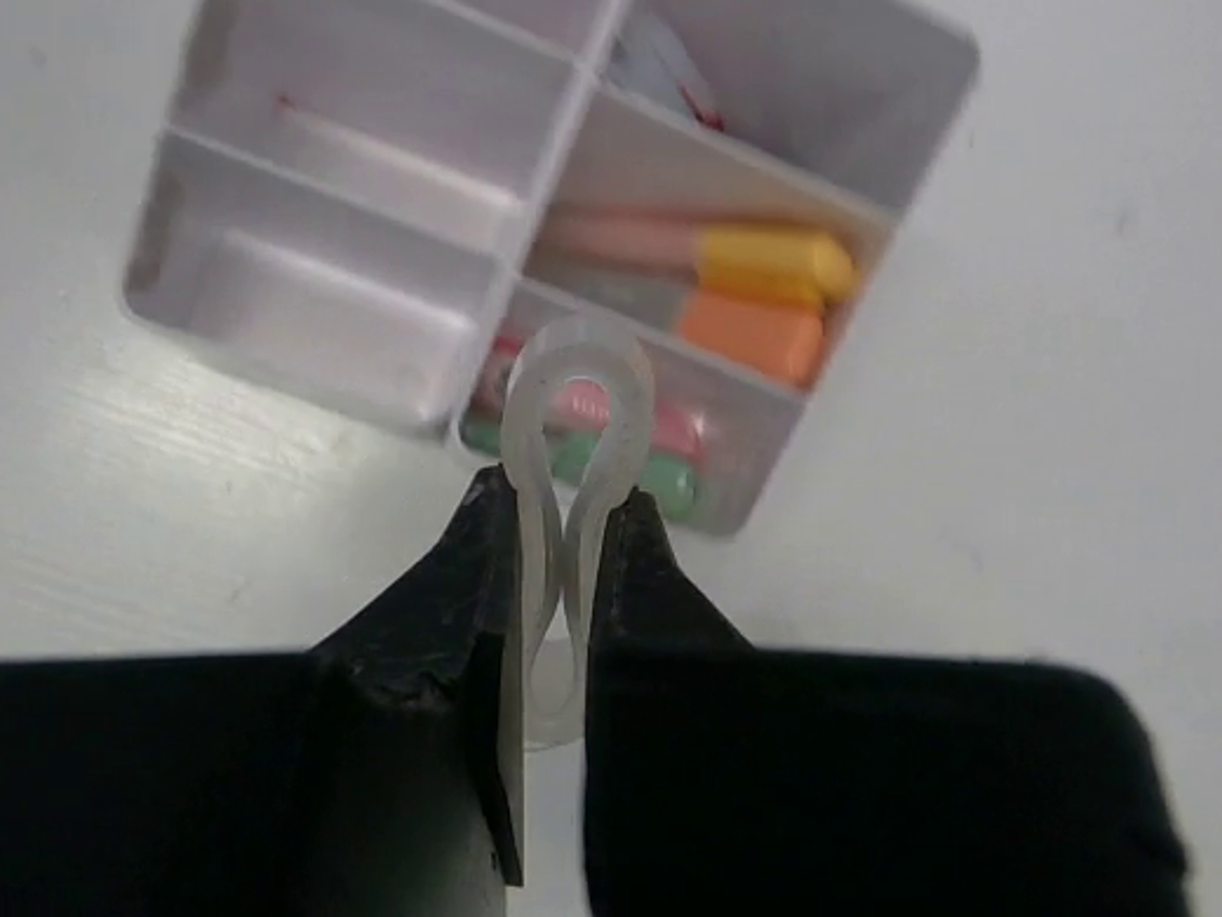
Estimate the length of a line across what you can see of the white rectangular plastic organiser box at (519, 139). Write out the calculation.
Actual size ≈ 19.0 cm
Endpoints: (190, 32), (876, 255)
Size in the image = sqrt((876 - 190)^2 + (255 - 32)^2) = 721 px
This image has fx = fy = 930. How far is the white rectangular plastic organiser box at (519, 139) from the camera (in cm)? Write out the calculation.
Distance from the camera = focal length * actual size / size in the image = 930 * 19.0 / 721 = 24.5 cm
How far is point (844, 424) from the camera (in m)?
0.367
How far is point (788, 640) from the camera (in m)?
0.352
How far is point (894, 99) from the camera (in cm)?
27.3
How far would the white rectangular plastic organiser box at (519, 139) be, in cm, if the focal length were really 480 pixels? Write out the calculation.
Distance from the camera = focal length * actual size / size in the image = 480 * 19.0 / 721 = 12.6 cm
